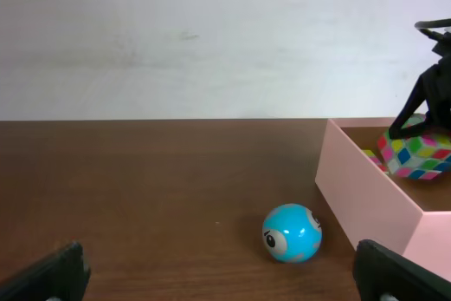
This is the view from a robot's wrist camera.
> Between the multicoloured puzzle cube seen at (422, 156) and the image centre, which has the smaller pixel x-coordinate, the centre or the object?
The centre.
> If a robot told to pick up whichever of the multicoloured puzzle cube seen at (422, 156) or the blue ball is on the right grabbed the wrong one, which did it grab?
The blue ball.
> Treating the picture as a map oriented with north at the top, which is further south: the blue ball or the multicoloured puzzle cube seen at (422, 156)?
The blue ball.
